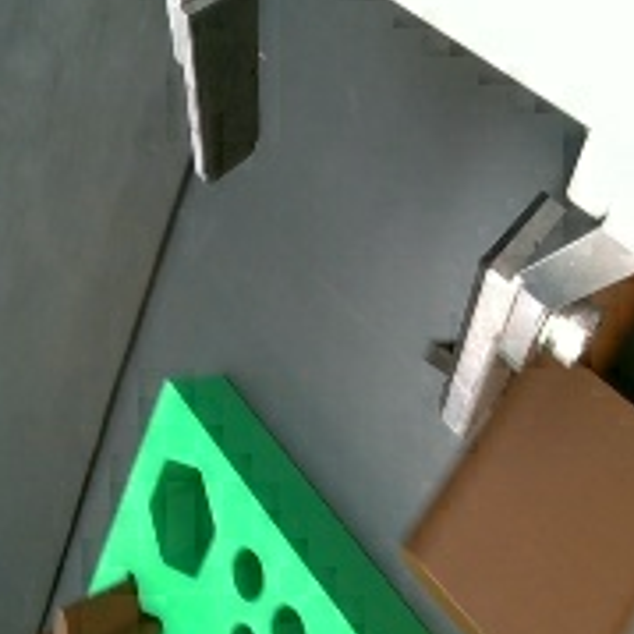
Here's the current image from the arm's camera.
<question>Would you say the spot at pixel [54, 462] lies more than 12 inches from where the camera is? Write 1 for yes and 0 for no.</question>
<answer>1</answer>
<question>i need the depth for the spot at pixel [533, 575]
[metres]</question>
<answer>0.165 metres</answer>
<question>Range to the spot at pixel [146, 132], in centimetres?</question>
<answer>35.9 centimetres</answer>
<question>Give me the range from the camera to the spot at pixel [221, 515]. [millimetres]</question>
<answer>296 millimetres</answer>
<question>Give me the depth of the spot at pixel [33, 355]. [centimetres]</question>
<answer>38.8 centimetres</answer>
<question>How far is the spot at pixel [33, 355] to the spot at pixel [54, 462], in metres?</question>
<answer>0.069 metres</answer>
